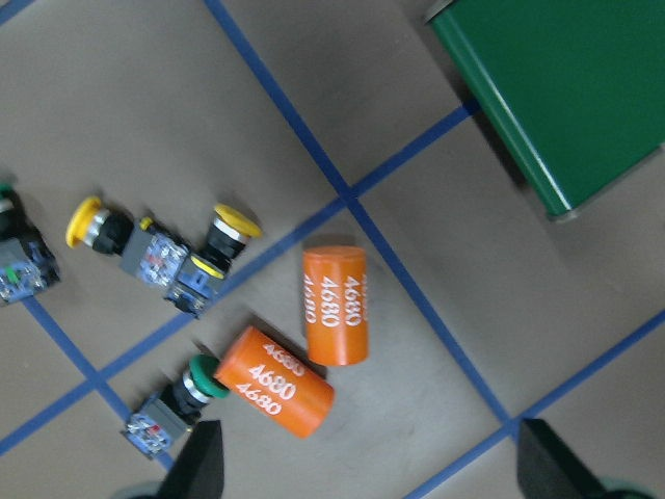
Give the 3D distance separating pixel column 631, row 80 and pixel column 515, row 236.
0.133 metres
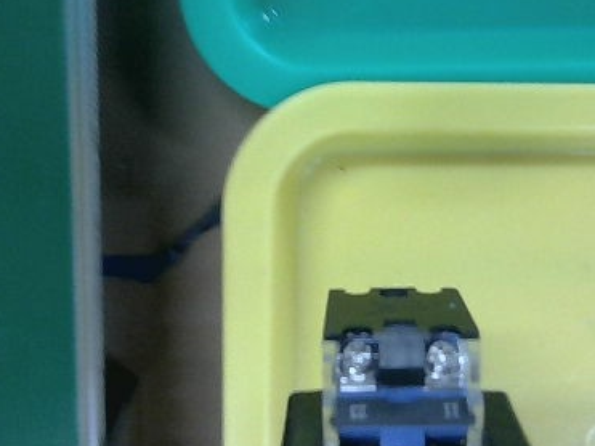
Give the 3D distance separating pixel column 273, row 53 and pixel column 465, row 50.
0.059 metres
